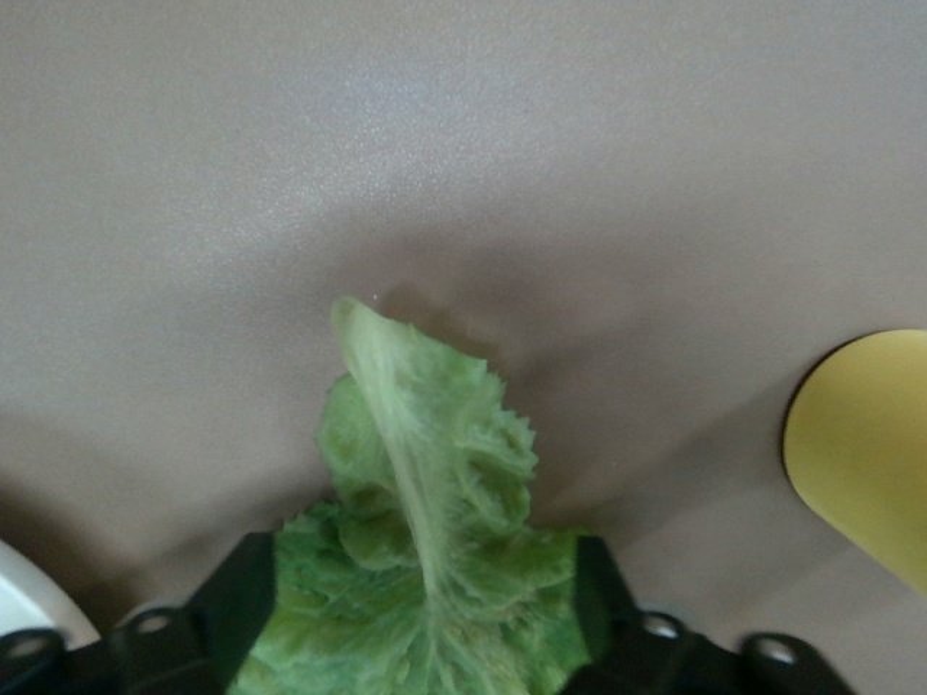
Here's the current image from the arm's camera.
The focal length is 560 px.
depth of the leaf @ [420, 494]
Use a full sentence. The range from the camera to the leaf @ [420, 494] is 0.148 meters.
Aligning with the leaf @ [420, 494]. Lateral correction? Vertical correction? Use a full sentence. To point right at the leaf @ [420, 494], I need to shift 0.002 meters to the left and 0.023 meters up.
